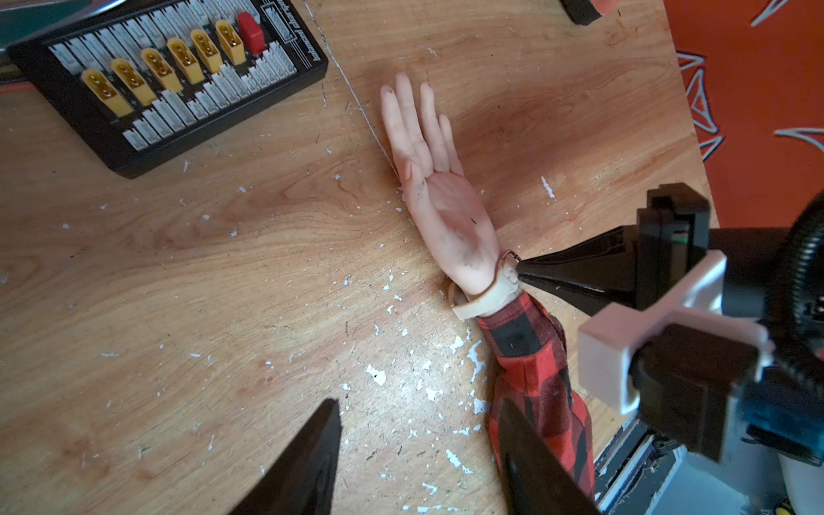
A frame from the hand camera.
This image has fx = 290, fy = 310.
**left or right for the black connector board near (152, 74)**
Left.

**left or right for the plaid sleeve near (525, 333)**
Right.

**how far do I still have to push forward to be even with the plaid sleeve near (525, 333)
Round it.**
Around 12cm.

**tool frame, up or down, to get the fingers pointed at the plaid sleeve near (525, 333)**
Down.

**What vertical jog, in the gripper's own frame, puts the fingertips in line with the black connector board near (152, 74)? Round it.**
10cm up.

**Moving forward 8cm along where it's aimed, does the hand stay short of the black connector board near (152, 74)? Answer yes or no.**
Yes.

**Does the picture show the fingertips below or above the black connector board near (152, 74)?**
Below.

